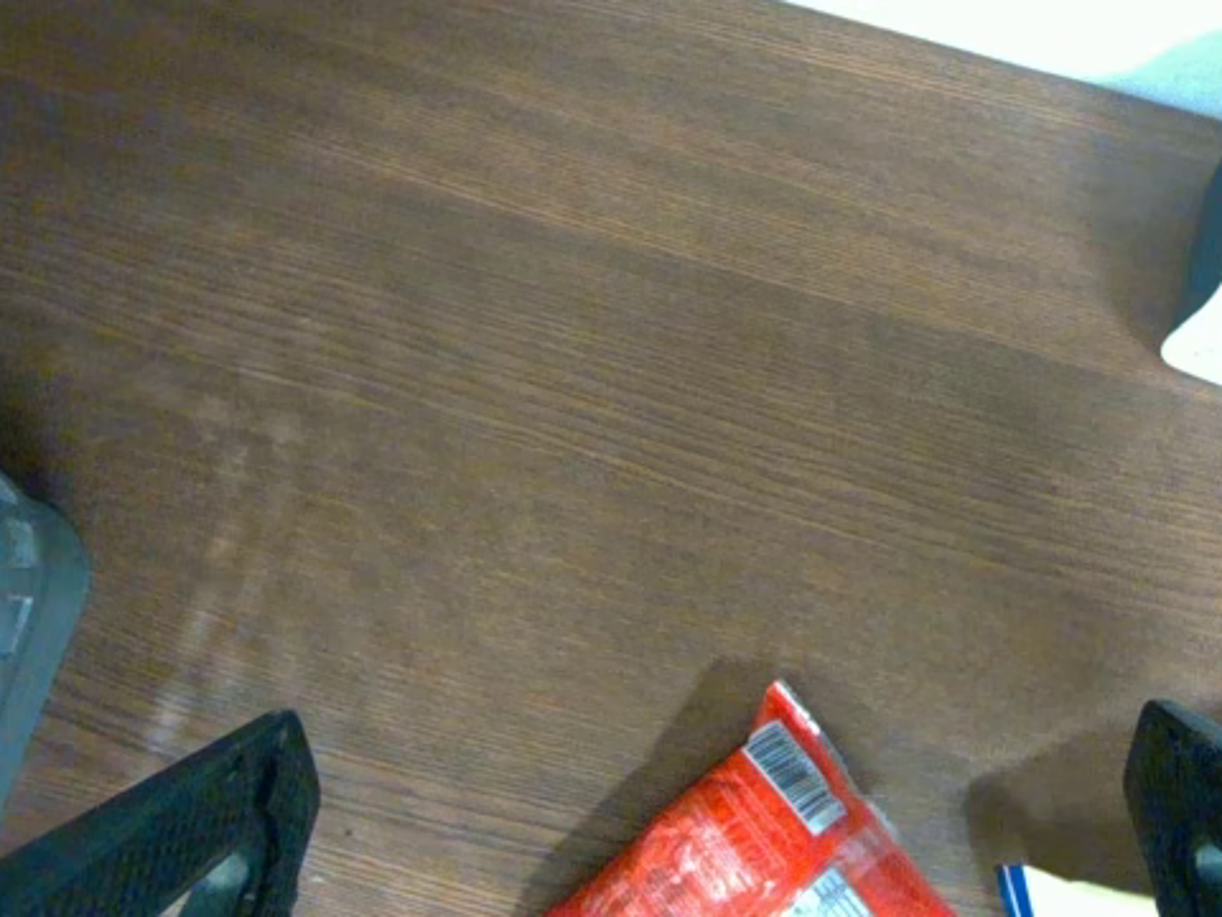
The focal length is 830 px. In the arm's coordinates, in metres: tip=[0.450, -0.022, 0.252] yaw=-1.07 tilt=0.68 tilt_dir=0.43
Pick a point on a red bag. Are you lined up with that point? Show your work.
Red bag: at (767, 844)
Going straight down, the gripper lands at: (694, 676)
Error right in the picture: about 0.027 m
Error up in the picture: about -0.057 m
Picture right, in the arm's axes = (cos(yaw), sin(yaw)) = (cos(-1.07), sin(-1.07)) = (0.480, -0.877)
Picture up, in the arm's axes = (-sin(yaw), cos(yaw)) = (0.877, 0.480)
Move = error right * picture right + error up * picture up = 0.027 * (0.480, -0.877) + (-0.057) * (0.877, 0.480) = (-0.037, -0.051) m
Goal = tip + move = (0.450, -0.022) + (-0.037, -0.051) = (0.413, -0.073) m
Distance to move = sqrt((-0.037)^2 + (-0.051)^2) = 0.063 m
Lined up (within 0.02 m)? 0.063 >= 0.02, so no
